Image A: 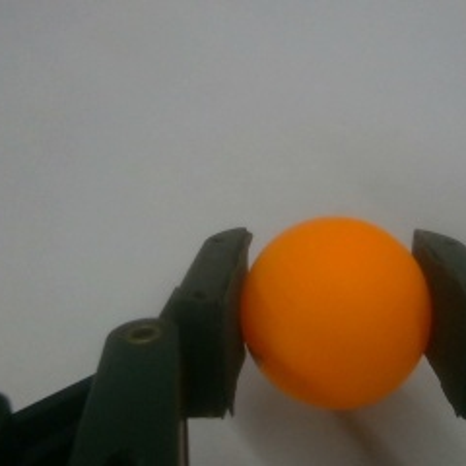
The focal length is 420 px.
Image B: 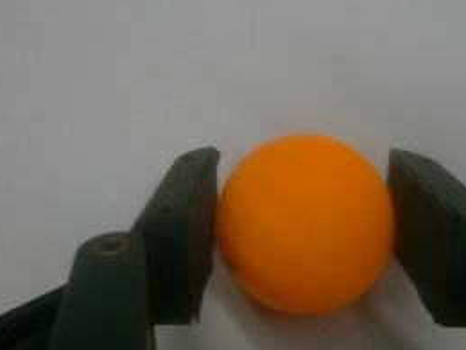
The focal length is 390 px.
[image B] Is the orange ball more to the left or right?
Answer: right
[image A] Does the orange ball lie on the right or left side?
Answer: right
